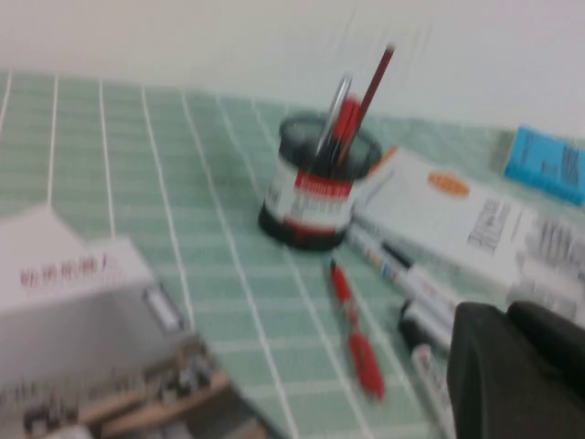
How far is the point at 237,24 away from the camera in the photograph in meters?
0.687

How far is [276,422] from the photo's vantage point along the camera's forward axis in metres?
0.349

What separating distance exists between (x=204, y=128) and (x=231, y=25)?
0.134 m

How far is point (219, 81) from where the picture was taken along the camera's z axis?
72.8 centimetres

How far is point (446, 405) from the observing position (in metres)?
0.380

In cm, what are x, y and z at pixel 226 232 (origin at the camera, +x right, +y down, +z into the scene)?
(-5.5, 0.5, 50.4)

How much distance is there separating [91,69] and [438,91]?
47.9 cm

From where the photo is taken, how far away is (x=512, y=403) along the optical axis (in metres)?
0.072

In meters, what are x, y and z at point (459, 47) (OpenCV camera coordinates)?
(0.241, -0.251, 0.779)

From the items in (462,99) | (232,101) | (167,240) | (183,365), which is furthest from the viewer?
(462,99)

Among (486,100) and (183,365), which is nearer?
(183,365)

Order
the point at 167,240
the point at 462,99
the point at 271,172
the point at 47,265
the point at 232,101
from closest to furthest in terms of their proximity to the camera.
the point at 47,265 → the point at 167,240 → the point at 271,172 → the point at 232,101 → the point at 462,99

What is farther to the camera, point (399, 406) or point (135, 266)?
point (135, 266)

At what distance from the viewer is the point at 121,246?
450mm

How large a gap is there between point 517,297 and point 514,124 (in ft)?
1.528

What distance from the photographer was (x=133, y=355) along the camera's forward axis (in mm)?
362

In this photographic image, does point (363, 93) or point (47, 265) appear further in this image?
point (363, 93)

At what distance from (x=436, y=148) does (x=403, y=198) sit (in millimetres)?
207

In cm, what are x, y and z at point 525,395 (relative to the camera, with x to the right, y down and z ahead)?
(3.2, 2.3, 7.5)

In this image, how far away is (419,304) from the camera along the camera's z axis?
46.8cm

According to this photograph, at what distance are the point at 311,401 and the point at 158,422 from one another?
101 mm

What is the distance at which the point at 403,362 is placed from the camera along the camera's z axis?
421 mm

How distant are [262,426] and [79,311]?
0.148 m
